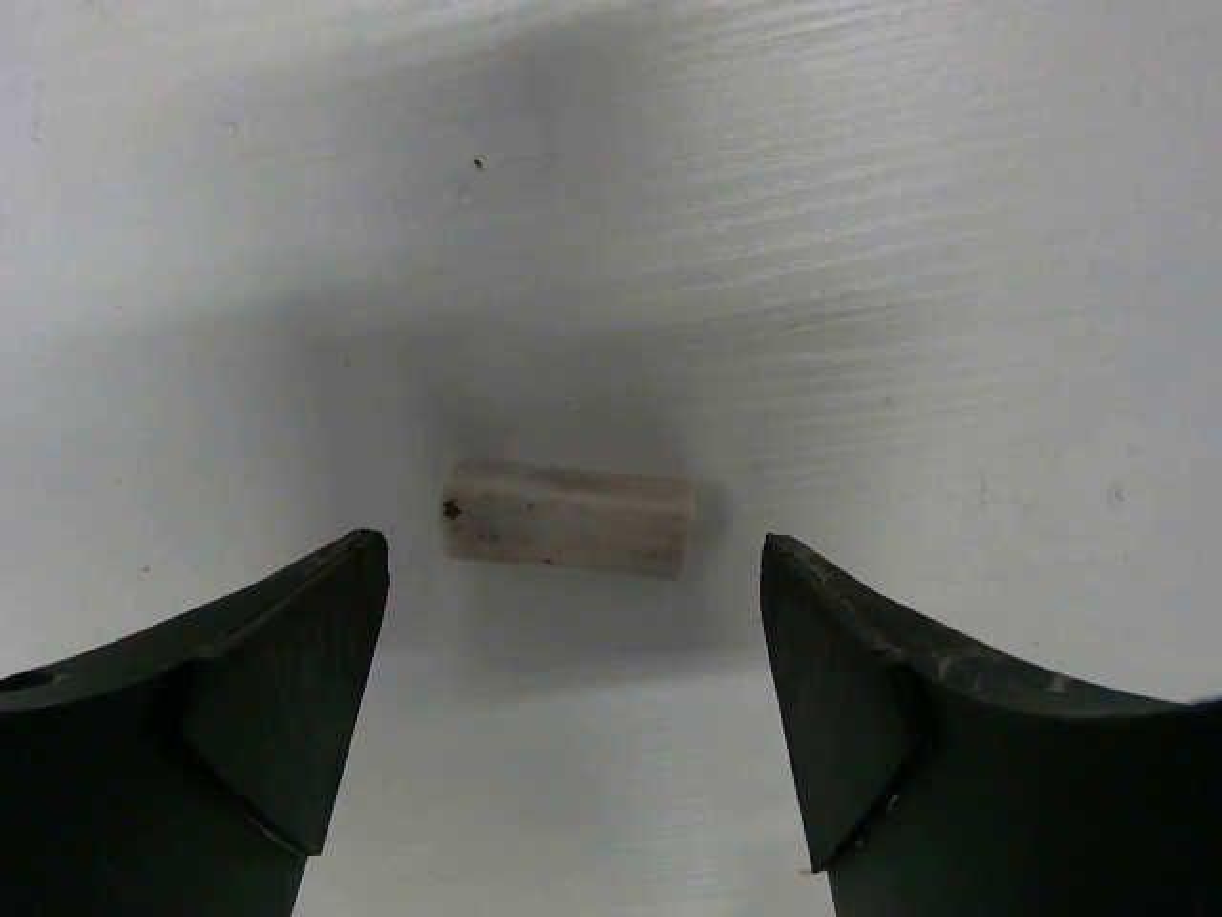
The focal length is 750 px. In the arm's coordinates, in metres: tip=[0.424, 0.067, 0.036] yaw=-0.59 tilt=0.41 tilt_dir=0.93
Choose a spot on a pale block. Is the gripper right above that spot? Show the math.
Pale block: at (568, 518)
Where the gripper would land: (570, 519)
Offset right in the image ≈ 0.000 m
Offset up in the image ≈ 0.000 m
Image right, in the arm's axes = (cos(yaw), sin(yaw)) = (cos(-0.59), sin(-0.59)) = (0.831, -0.556)
Image up, in the arm's axes = (-sin(yaw), cos(yaw)) = (0.556, 0.831)
Move = offset right × image right + offset up × image up = 0.000 × (0.831, -0.556) + 0.000 × (0.556, 0.831) = (0.000, 0.000) m
Target = tip + move = (0.424, 0.067) + (0.000, 0.000) = (0.424, 0.067) m
Distance to move = √(0.000² + 0.000²) = 0.000 m
Lined up (within 0.02 m)? 0.000 < 0.02, so yes
